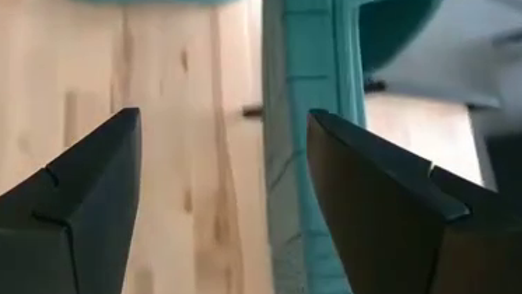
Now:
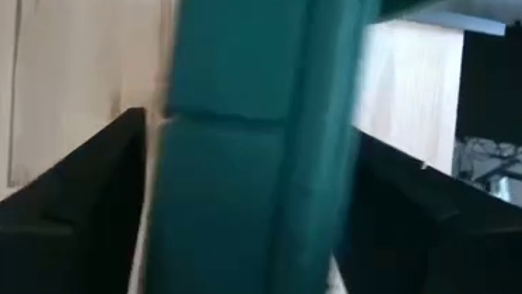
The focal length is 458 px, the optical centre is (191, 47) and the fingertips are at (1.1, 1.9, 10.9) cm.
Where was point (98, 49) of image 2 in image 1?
[170, 153]
